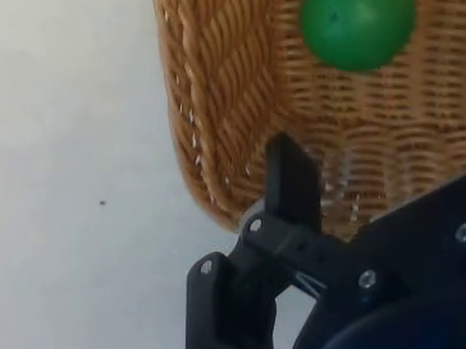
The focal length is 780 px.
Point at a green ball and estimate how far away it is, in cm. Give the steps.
Pixel: (357, 12)
Edges: (300, 13), (415, 13)
Size in the image = 415 - 300 = 115 px
Actual size ~ 4.5 cm
Depth = focal length * actual size / size in the image = 780 * 4.5 / 115 = 30.5 cm
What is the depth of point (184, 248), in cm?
42.7
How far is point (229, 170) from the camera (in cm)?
32.3
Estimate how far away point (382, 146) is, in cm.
34.6
